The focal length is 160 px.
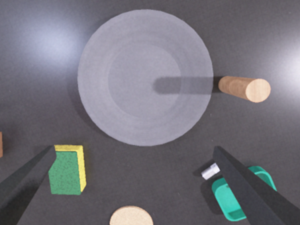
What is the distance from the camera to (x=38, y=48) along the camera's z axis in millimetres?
273

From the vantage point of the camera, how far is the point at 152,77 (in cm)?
28.2

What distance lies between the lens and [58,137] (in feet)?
1.043

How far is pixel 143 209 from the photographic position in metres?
0.359

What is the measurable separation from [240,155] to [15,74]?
17.69 inches

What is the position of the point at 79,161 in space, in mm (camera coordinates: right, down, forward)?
(-135, 91, 310)

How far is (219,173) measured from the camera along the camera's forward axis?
1.100 feet

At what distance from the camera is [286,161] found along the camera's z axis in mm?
327

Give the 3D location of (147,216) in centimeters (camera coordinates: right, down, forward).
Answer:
(-0.6, 21.7, 35.9)

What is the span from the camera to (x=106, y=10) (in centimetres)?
25.7

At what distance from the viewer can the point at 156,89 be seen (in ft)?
0.945

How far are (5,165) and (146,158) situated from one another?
30.1cm

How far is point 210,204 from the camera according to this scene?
1.161 feet

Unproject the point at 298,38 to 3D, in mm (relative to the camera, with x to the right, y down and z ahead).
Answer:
(238, -121, 269)
